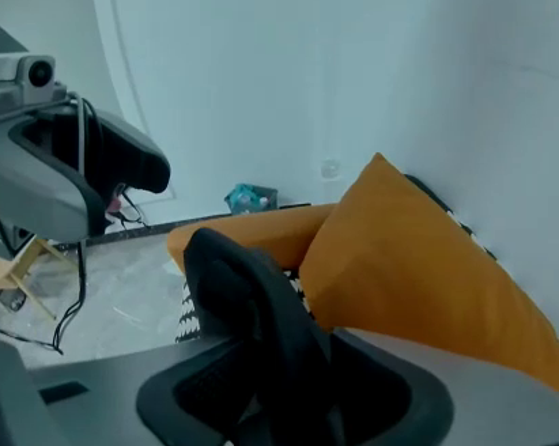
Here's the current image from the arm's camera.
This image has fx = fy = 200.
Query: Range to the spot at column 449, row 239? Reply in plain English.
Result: Roughly 21.0 centimeters.
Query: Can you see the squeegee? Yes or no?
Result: no
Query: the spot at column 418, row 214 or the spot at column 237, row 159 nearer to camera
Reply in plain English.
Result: The spot at column 418, row 214.
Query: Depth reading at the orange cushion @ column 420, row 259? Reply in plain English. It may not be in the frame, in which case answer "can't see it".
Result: 22.6 centimeters.
